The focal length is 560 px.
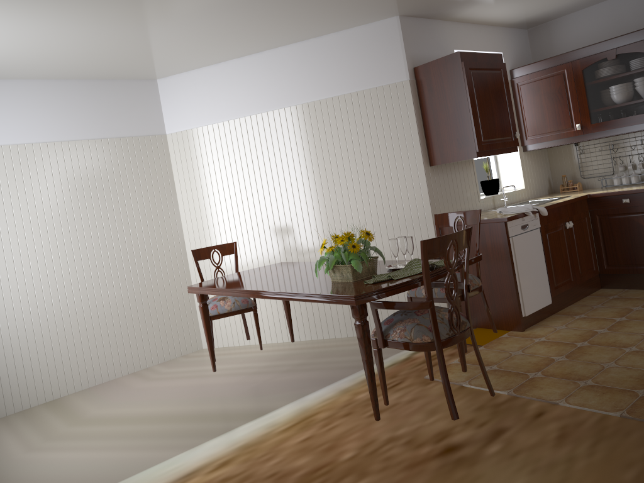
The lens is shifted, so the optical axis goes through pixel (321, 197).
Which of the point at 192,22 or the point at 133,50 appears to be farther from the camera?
the point at 133,50

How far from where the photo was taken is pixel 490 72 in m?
4.19

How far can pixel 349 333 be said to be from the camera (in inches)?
179

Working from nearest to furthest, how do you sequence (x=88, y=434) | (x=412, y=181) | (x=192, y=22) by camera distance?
1. (x=88, y=434)
2. (x=192, y=22)
3. (x=412, y=181)

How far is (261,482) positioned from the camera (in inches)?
95.4

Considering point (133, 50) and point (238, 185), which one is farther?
point (238, 185)

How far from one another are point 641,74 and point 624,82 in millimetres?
133

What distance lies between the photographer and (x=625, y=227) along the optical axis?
14.7ft

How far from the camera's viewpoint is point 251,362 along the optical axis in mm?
4300

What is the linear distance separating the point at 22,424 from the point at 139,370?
3.30ft

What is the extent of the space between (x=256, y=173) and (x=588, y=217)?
281cm

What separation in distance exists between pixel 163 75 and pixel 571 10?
3.70 metres

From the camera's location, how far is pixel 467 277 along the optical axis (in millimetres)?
2440

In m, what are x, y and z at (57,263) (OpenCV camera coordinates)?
(-2.05, 0.51, 4.31)

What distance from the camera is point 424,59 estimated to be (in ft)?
14.5

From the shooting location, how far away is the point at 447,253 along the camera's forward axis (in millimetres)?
2306

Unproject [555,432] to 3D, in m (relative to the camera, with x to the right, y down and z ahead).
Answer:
(1.02, 1.03, 2.43)

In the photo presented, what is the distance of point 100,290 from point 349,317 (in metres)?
2.03

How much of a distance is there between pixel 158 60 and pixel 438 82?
2.20m

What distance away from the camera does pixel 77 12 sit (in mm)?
3182

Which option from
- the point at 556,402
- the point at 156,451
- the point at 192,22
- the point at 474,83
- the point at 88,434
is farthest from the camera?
the point at 474,83

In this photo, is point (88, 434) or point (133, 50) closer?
point (88, 434)

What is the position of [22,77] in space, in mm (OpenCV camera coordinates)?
(-2284, -911, 4245)
